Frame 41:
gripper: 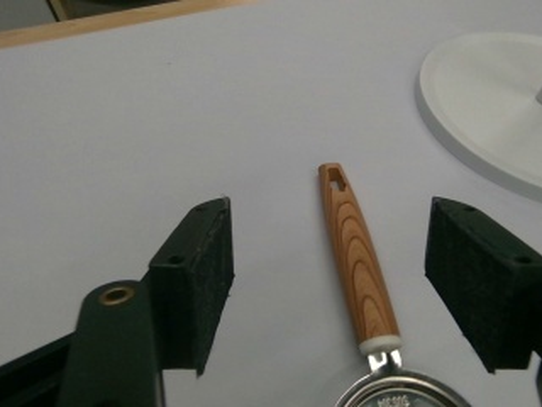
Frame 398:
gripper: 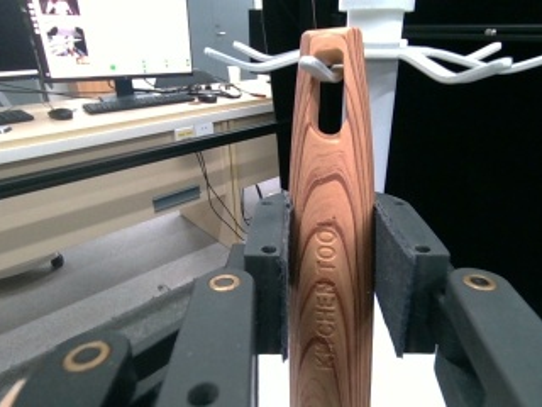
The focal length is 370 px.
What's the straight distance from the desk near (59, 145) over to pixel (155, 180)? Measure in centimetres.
Roughly 38.9 centimeters
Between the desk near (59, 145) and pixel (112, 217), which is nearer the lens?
The desk near (59, 145)
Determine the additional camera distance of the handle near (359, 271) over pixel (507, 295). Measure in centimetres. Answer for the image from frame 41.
Roughly 11.7 centimeters
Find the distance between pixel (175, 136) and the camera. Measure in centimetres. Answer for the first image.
Roughly 27.0 centimeters
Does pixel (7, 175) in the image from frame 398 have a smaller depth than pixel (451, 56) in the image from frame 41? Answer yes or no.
No
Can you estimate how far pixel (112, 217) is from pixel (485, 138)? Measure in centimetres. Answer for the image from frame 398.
Roughly 135.9 centimeters
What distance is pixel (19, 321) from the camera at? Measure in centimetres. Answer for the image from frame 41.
Roughly 19.0 centimeters
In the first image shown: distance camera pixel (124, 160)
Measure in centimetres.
Roughly 25.5 centimeters
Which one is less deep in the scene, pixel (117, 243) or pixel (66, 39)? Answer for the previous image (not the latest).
Pixel (117, 243)
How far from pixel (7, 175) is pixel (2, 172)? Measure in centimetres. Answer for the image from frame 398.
Roughly 1.7 centimeters
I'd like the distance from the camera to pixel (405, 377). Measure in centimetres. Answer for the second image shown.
Roughly 47.6 centimeters
